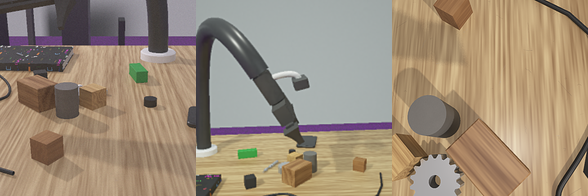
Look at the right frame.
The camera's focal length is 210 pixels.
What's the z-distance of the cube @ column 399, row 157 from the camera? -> 213 mm
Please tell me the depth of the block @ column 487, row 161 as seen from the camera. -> 191 mm
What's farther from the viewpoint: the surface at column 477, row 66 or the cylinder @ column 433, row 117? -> the surface at column 477, row 66
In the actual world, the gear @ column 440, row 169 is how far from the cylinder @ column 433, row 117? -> 60 mm
